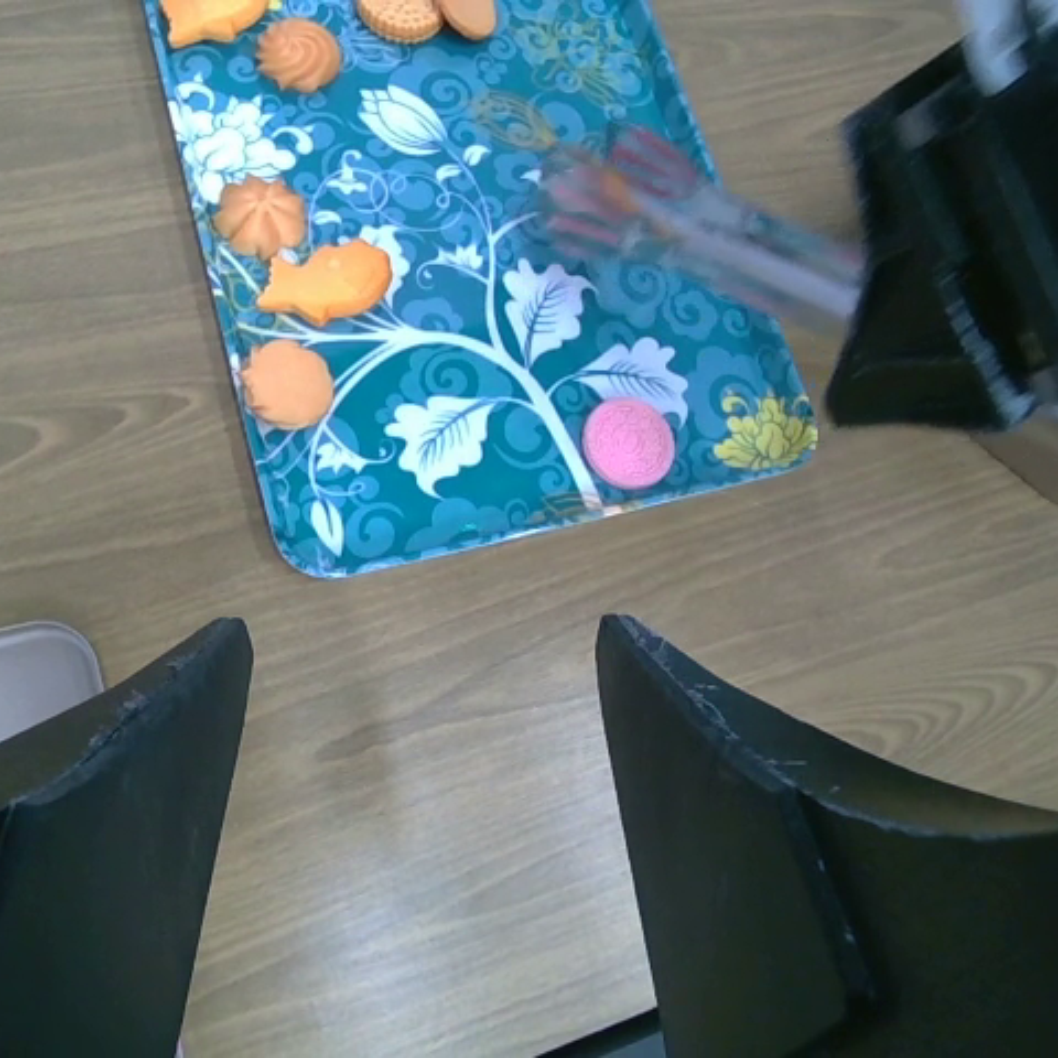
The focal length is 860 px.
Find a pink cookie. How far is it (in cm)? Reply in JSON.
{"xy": [627, 439], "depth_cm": 39.8}
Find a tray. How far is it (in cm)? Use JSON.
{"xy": [470, 380], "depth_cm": 39.7}
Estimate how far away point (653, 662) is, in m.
0.118
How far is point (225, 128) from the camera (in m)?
0.409
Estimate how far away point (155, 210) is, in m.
0.394
